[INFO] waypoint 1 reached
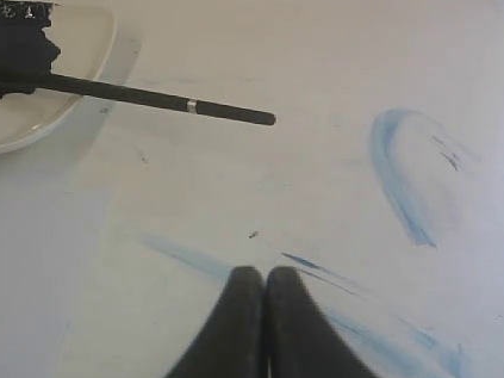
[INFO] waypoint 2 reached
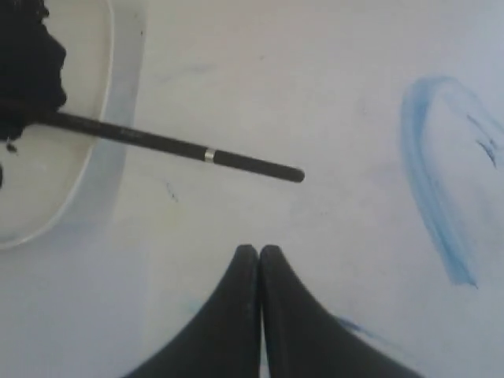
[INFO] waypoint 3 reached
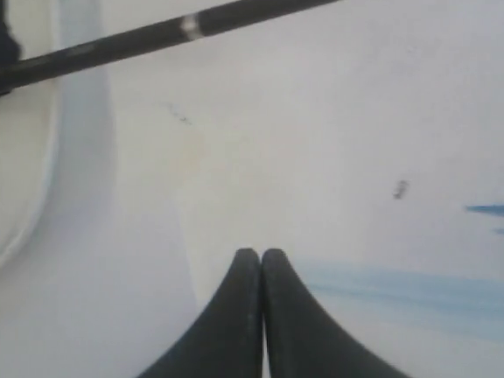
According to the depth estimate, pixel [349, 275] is 0.155 m from the camera.
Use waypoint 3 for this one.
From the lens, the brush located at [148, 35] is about 0.161 m away.
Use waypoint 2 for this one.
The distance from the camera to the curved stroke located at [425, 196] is 0.260 m.
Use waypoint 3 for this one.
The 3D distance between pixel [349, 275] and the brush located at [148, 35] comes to 0.116 m.
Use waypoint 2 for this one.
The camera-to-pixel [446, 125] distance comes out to 0.282 m.
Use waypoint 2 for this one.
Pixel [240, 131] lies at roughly 0.288 m from the camera.
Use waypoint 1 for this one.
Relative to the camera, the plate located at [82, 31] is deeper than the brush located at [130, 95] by 0.116 m.
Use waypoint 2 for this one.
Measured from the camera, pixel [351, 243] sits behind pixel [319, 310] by 0.169 m.
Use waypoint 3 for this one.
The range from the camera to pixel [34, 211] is 0.205 m.
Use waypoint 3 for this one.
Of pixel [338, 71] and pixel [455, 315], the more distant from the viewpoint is pixel [338, 71].
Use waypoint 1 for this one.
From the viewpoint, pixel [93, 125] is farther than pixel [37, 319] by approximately 0.133 m.
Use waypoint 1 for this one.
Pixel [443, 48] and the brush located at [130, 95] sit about 0.337 m from each other.
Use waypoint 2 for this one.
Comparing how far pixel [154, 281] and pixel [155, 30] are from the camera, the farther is pixel [155, 30].
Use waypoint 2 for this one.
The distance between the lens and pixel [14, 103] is 0.293 m.
